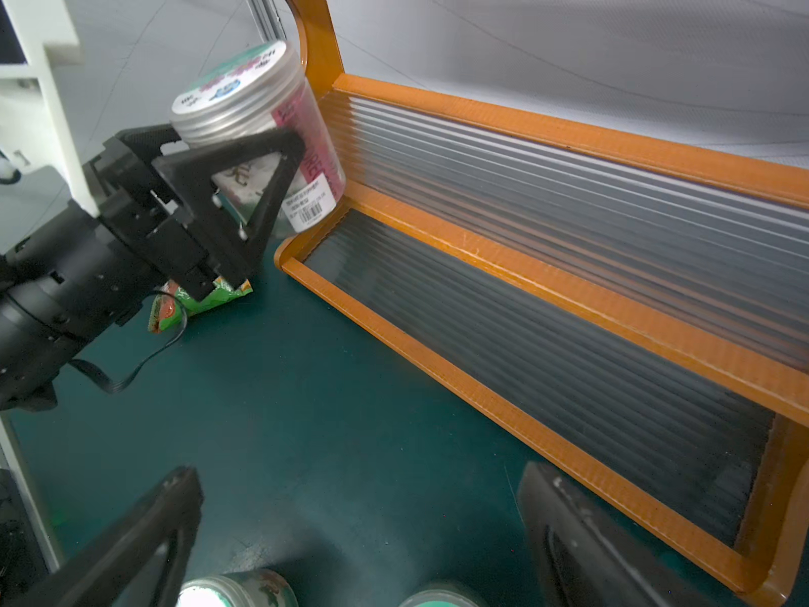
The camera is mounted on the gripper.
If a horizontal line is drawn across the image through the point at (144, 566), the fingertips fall above it.
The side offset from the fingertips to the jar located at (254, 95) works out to 6cm to the left.
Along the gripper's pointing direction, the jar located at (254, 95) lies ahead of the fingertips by 15cm.
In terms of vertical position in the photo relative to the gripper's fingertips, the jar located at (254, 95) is further up.
